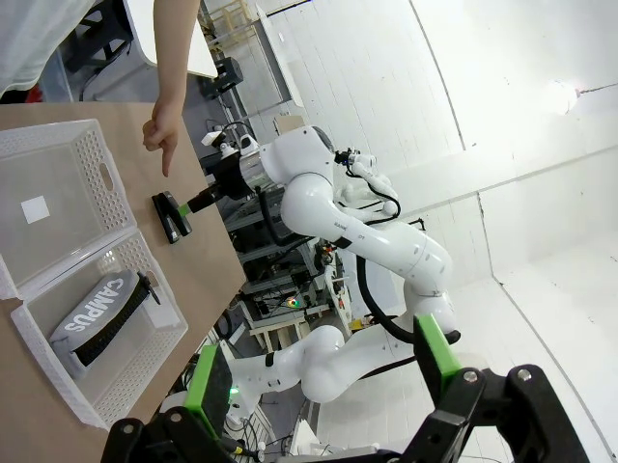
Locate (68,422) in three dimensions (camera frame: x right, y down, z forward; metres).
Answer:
(-0.330, 0.259, 0.364)

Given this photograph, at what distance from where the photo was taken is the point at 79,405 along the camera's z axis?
14.28 inches

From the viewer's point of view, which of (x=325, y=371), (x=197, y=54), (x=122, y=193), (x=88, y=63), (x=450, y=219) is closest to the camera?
(x=122, y=193)

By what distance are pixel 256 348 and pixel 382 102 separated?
288.5 cm

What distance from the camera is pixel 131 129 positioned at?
0.69 m

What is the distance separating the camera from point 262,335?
109.16 inches

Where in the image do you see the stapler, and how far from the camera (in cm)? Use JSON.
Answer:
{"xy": [172, 215], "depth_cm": 72.2}

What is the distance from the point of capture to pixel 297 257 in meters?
2.86

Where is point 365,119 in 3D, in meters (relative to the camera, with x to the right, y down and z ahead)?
(0.705, -1.354, 3.761)

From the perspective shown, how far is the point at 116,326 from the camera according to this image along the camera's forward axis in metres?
0.45

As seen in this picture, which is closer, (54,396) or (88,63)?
(54,396)

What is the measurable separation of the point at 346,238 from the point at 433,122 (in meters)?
3.58

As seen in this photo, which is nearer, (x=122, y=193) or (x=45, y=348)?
(x=45, y=348)

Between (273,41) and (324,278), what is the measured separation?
2.28 metres

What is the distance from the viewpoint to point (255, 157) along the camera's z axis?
2.213 feet

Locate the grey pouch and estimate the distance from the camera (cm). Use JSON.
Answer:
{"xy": [98, 319], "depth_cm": 44.0}

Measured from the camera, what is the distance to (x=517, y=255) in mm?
4034

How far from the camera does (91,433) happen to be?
39.5cm

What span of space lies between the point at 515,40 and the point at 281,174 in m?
4.12
